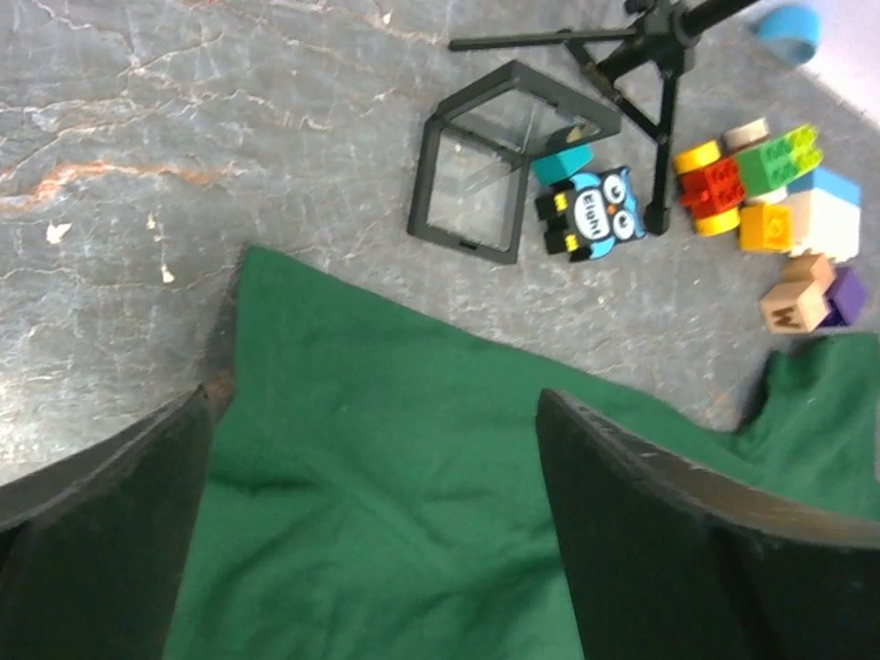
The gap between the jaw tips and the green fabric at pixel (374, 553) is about 7.1 inches.
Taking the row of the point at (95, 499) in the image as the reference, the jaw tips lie above it.
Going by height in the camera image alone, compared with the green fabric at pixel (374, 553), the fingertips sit higher.
